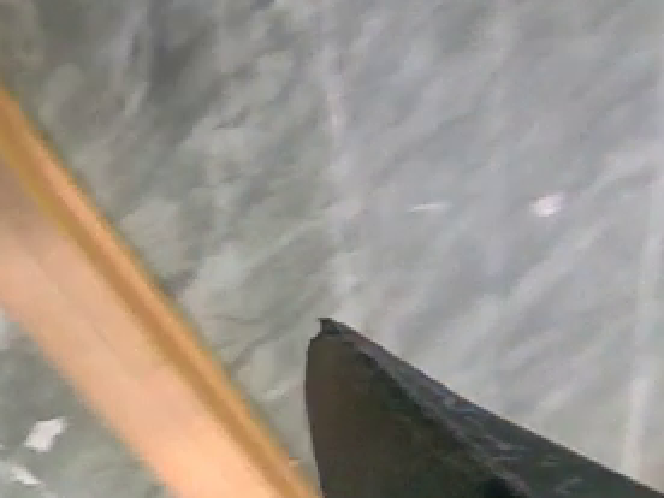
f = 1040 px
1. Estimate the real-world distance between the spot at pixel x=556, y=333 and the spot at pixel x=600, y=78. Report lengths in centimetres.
6.2cm
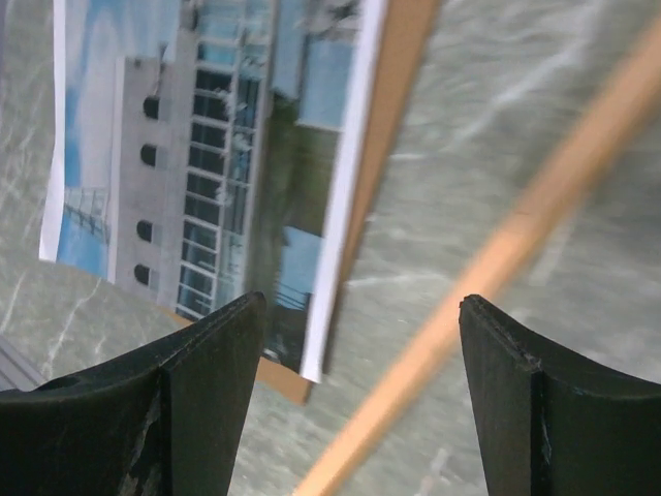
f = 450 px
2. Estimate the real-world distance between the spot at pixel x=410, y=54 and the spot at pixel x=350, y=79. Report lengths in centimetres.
3.8cm
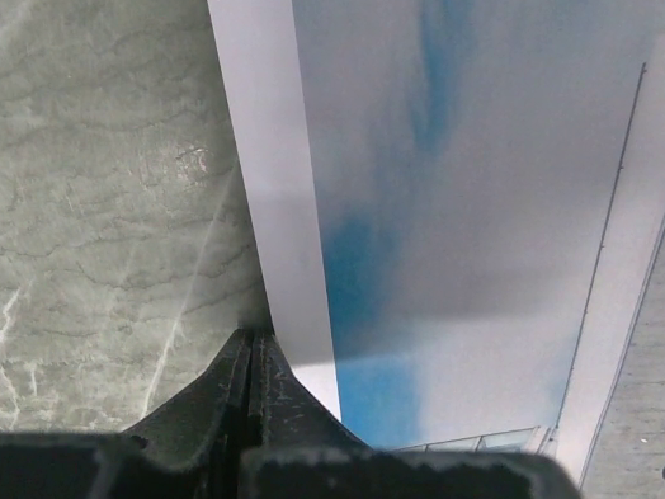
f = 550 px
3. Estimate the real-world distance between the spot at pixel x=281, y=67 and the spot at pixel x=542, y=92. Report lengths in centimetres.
4.9cm
